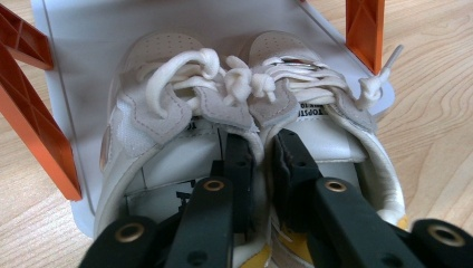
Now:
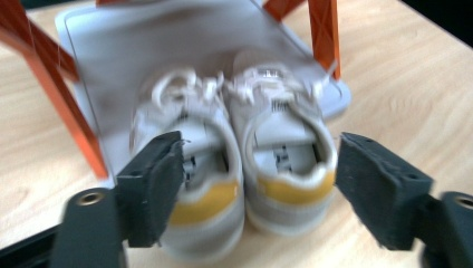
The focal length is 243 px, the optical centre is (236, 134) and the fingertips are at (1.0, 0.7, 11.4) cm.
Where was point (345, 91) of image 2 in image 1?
[386, 88]
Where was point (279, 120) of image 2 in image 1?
[311, 127]
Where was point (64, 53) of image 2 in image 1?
[33, 30]
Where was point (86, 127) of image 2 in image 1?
[55, 131]
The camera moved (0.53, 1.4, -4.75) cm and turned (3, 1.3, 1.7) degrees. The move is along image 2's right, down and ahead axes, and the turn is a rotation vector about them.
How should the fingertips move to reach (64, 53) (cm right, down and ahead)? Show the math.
Same point in image 1: (33, 30)
Lens distortion: small
Without the rotation = (33, 30) rotated by (-3, -1.3, -1.7) degrees = (25, 49)
Shift in x = 25 − 64 = -39 px
Pixels from centre = 25 − 236 = -211 px
Depth = (focal length × move right − pixels from centre × move ahead) / shift = (243 × 0.53 − (-211) × (-4.75)) / (-39) = (128.79 − 1002.25) / (-39) = -873.46 / (-39) = 22.4 cm
Right of the camera ≈ -16.1 cm
Down from the camera ≈ -7.5 cm
From the fingertips = (right, down, depth) − fingertips = (-16.1, -7.5, 22.4) − (1.0, 0.7, 11.4) = (-17.1, -8.2, 11.0) cm
Would closing now pinch that exact spot? no
